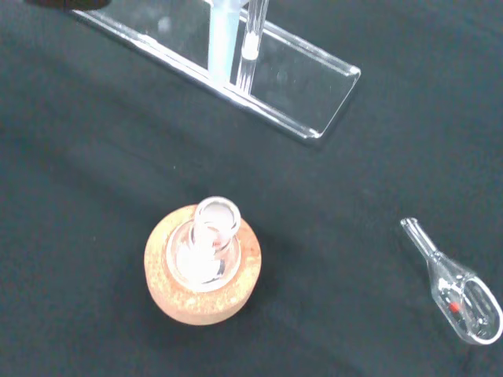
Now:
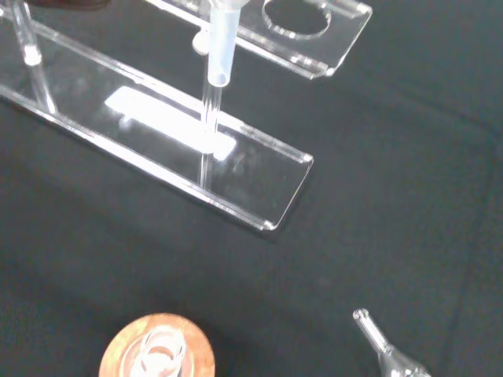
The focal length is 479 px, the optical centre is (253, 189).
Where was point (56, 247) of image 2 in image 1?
[95, 139]
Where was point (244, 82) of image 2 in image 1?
out of view
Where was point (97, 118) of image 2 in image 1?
[135, 17]
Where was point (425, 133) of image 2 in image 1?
[477, 54]
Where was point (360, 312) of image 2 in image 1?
[408, 220]
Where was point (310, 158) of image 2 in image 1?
[357, 71]
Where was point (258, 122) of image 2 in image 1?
[305, 32]
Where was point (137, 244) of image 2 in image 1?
[178, 142]
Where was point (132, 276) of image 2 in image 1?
[173, 172]
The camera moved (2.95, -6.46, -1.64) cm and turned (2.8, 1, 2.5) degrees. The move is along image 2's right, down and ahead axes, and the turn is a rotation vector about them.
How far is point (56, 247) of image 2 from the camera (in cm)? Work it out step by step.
In image 1: (95, 139)
Lens distortion: small
With the camera's turn undone = (95, 139) rotated by (-2.8, -1, -2.5) degrees = (85, 169)
Parallax in y = 169 - 247 = -78 px
Pixels from centre = 169 - 189 = -20 px
Depth = (focal length × move down - pixels from centre × move ahead) / parallax = (479 × (-6.46) - (-20) × (-1.64)) / (-78) = (-3094.34 - 32.8) / (-78) = -3127.14 / (-78) = 40.1 cm
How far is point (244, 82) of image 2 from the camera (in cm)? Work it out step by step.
In image 1: out of view, so can't triangulate
Estimated depth ≈ 54.3 cm
